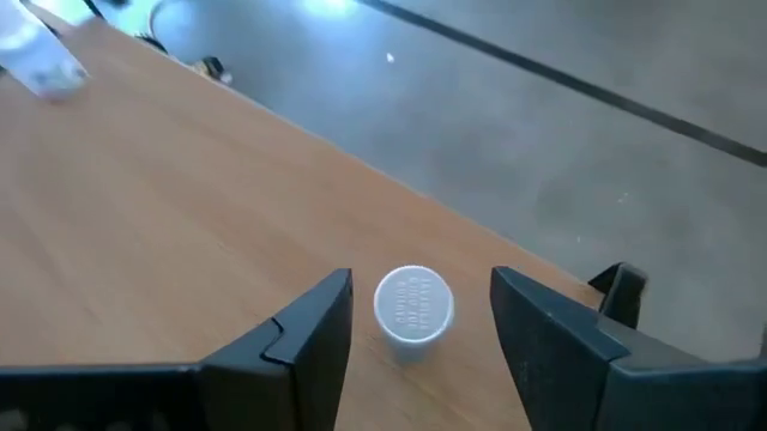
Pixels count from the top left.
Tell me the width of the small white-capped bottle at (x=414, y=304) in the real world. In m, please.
0.026m
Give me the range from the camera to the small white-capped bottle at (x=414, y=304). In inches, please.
5.1in
